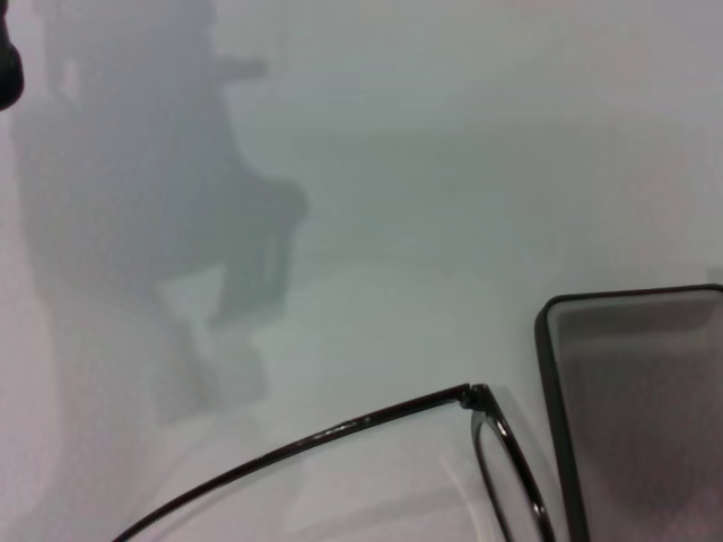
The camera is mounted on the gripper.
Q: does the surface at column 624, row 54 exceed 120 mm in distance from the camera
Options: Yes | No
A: Yes
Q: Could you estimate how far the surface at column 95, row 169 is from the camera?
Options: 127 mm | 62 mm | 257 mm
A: 257 mm
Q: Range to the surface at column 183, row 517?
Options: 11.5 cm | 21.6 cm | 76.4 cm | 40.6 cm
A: 21.6 cm
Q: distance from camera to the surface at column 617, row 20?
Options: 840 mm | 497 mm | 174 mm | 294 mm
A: 294 mm
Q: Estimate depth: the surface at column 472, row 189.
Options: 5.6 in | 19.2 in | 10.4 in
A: 10.4 in
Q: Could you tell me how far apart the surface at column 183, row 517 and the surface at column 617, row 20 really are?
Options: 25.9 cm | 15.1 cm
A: 25.9 cm
